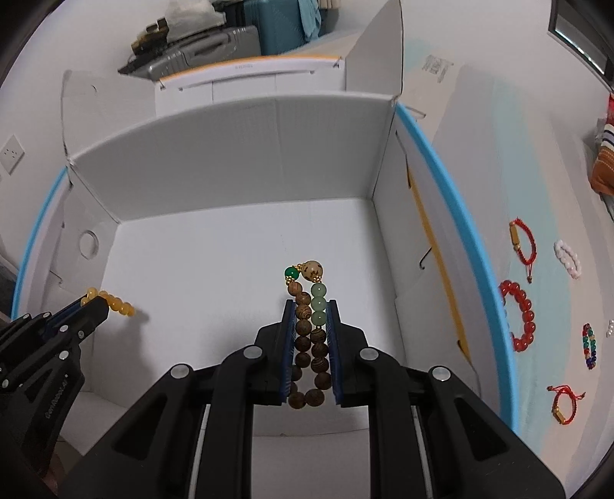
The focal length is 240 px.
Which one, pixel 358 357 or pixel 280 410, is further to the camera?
pixel 280 410

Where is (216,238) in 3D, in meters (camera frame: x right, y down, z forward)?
(-0.099, -0.012, 0.226)

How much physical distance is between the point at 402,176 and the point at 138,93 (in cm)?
41.6

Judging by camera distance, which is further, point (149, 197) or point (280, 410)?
point (149, 197)

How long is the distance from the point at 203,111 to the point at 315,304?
0.16m

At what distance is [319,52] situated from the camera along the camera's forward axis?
564 millimetres

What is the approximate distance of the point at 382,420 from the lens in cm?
4.7

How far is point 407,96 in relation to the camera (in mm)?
433

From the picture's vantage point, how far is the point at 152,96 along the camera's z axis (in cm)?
28.4

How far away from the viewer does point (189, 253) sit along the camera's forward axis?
218 mm

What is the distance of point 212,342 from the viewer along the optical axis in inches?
6.97

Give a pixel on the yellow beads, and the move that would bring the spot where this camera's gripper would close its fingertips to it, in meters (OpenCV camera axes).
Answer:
[114, 303], offset (-0.142, 0.001, -0.009)

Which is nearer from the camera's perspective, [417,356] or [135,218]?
[417,356]

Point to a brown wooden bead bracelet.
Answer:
(305, 330)

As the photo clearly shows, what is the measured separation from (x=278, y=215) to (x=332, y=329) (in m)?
0.17

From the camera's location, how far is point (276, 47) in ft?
2.10

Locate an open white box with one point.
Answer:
[238, 138]

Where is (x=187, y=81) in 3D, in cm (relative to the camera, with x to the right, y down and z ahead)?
(-22.1, -29.4, 29.1)

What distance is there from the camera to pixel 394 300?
0.628 ft

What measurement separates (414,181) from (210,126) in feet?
0.52
